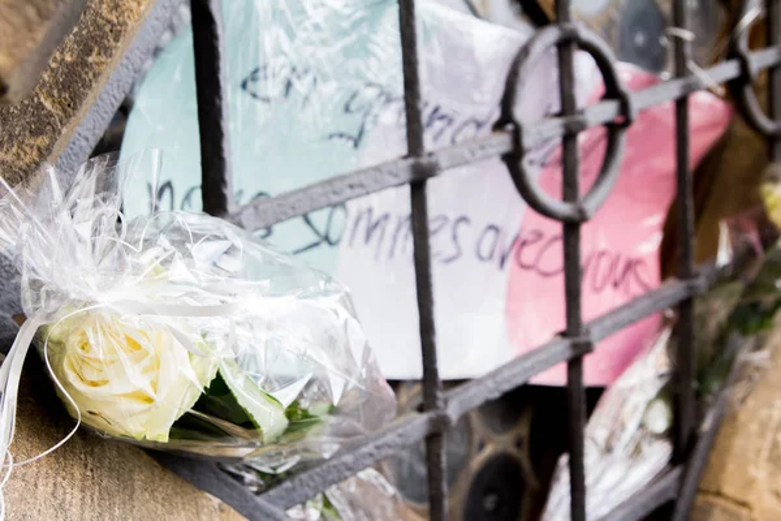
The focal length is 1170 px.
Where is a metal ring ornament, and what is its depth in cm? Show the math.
Location: (573, 123)
Endpoints: (565, 24), (570, 222)
Size in pixels = sqrt((570 - 565)**2 + (222 - 24)**2) = 198 px
Actual size ~ 12.5 cm
Depth = focal length * actual size / size in pixels = 1170 * 12.5 / 198 = 73.9 cm
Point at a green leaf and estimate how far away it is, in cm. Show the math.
Location: (253, 403)
Endpoints: (220, 364), (280, 435)
Size in pixels = sqrt((280 - 220)**2 + (435 - 364)**2) = 93 px
Actual size ~ 4.3 cm
Depth = focal length * actual size / size in pixels = 1170 * 4.3 / 93 = 54.1 cm
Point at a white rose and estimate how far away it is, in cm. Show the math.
Location: (126, 373)
Endpoints: (48, 344), (197, 400)
Size in pixels = sqrt((197 - 48)**2 + (400 - 344)**2) = 159 px
Actual size ~ 6.9 cm
Depth = focal length * actual size / size in pixels = 1170 * 6.9 / 159 = 50.8 cm
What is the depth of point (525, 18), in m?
0.81
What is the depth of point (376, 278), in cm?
72.3
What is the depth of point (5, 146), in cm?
53.9
